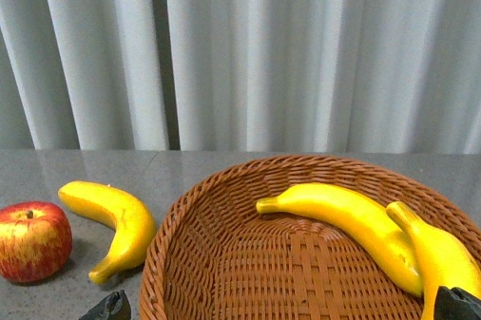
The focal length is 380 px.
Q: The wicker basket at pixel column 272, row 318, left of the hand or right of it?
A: right
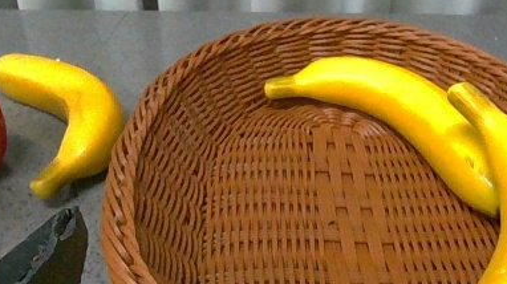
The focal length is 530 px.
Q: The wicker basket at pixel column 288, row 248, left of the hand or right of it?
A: right
